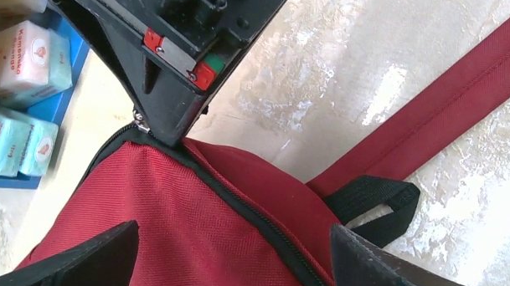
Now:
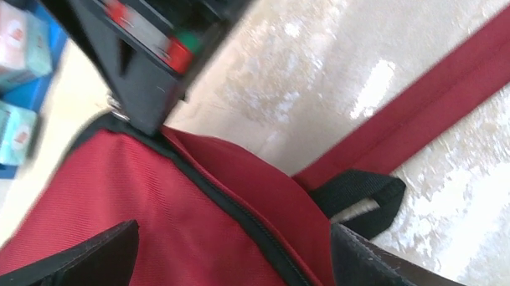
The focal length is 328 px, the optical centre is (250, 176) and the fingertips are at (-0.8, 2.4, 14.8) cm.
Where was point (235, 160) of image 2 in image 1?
[251, 168]
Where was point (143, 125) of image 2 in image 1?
[164, 136]
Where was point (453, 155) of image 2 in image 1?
[467, 160]
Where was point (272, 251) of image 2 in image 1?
[291, 255]
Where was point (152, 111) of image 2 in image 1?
[175, 124]
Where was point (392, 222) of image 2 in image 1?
[407, 228]
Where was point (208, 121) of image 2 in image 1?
[224, 131]
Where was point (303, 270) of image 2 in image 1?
[320, 274]
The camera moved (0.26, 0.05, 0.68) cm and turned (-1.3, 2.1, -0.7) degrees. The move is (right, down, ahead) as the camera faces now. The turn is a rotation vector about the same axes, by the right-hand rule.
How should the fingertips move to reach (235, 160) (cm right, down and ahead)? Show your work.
Same point in image 1: (251, 168)
Lens distortion: small
Without the rotation = (251, 168) rotated by (1.3, -2.1, 0.7) degrees = (239, 160)
Parallax in x = 239 - 235 = 4 px, too small to triangulate
Estimated depth: about 19.9 cm
Right of the camera = (x - centre x) * depth / focal length = (235 - 250) * 19.9 / 328 = -0.9 cm
Down from the camera = (y - centre y) * depth / focal length = (160 - 176) * 19.9 / 328 = -1.0 cm
From the fingertips = (right, down, depth) - fingertips = (-0.9, -1.0, 19.9) - (-0.8, 2.4, 14.8) = (-0.1, -3.4, 5.1) cm
If I closed now, would that point be between the fingertips? no
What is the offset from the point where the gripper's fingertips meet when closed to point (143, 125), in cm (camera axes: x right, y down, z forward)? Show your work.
Same point in image 1: (164, 136)
Lens distortion: small
Without the rotation = (164, 136) rotated by (1.3, -2.1, 0.7) degrees = (151, 127)
Parallax in x = 151 - 143 = 8 px, too small to triangulate
Estimated depth: about 14.7 cm
Right of the camera = (x - centre x) * depth / focal length = (143 - 250) * 14.7 / 328 = -4.8 cm
Down from the camera = (y - centre y) * depth / focal length = (125 - 176) * 14.7 / 328 = -2.3 cm
From the fingertips = (right, down, depth) - fingertips = (-4.8, -2.3, 14.7) - (-0.8, 2.4, 14.8) = (-4.0, -4.7, -0.1) cm
If I closed now, would that point be between the fingertips? no
